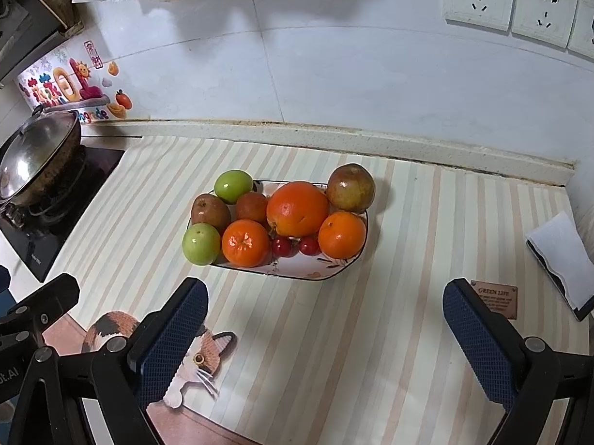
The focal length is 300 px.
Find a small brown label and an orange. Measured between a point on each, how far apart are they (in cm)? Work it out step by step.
Small brown label: at (499, 297), depth: about 34.0 cm
Orange: at (297, 207), depth: about 38.4 cm
Gap across the image: about 29.7 cm
Depth gap = 38.4 - 34.0 = 4.4 cm
Total distance = sqrt(gap across the image^2 + depth gap^2) = sqrt(29.7^2 + 4.4^2) = 30.0 cm
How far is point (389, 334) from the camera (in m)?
0.335
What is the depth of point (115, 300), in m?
0.394
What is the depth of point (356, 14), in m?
0.347
